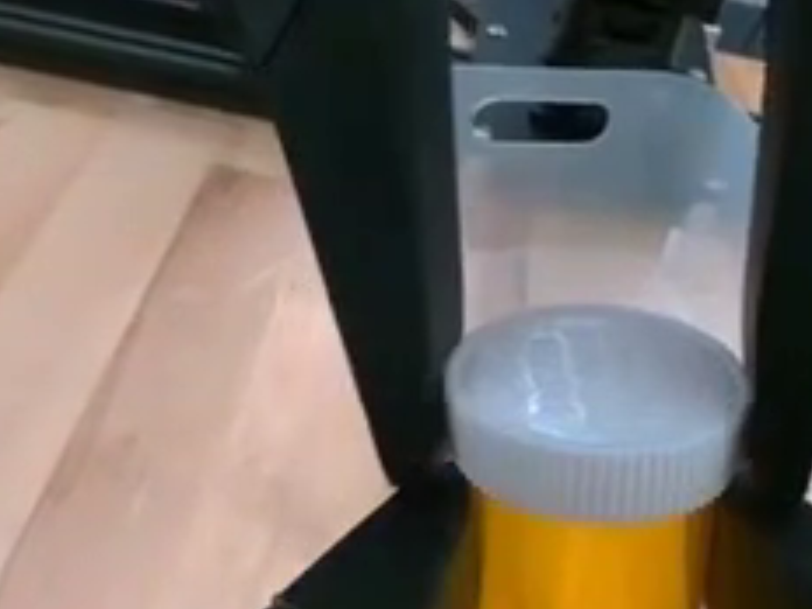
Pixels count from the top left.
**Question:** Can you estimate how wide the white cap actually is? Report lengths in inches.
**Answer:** 1.0 inches.

